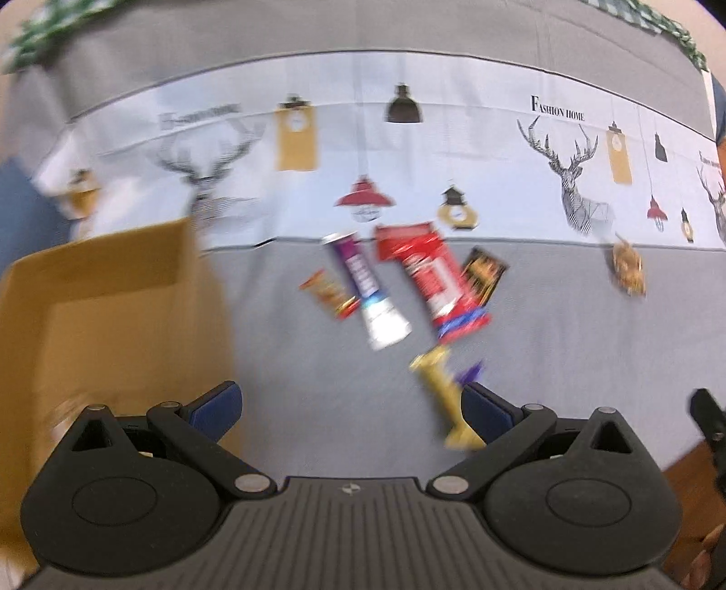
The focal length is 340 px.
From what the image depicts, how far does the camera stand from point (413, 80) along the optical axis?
1.410 ft

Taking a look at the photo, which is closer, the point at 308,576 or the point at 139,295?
the point at 308,576

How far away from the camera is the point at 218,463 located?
65mm

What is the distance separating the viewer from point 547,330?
1.252 feet

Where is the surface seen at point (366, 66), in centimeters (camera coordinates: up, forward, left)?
(35.5, 41.6, -1.9)

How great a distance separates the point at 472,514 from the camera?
4.9cm

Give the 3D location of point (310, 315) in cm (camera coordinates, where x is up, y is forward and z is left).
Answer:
(-1.4, 38.2, 5.0)

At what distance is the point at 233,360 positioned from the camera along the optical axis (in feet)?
1.16

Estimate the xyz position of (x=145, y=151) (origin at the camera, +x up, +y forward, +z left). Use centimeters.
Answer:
(24.7, 43.2, 34.0)

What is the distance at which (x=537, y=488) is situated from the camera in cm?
5.3

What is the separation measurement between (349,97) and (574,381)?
502 millimetres

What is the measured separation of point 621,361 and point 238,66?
2.297ft

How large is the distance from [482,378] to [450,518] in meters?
0.33

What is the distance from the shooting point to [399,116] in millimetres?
455

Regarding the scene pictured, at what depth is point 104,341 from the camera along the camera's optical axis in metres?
0.32

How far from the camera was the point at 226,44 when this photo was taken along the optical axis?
0.36 m

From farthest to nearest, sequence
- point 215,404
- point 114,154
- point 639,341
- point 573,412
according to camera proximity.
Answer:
point 114,154 → point 639,341 → point 573,412 → point 215,404

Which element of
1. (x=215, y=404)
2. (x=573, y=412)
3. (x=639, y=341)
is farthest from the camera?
(x=639, y=341)

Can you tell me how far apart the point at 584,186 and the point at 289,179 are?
0.51m

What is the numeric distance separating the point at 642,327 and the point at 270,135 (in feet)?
2.16

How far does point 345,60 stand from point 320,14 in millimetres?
87

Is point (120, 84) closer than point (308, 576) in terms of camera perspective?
No

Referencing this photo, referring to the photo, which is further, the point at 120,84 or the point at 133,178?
the point at 133,178
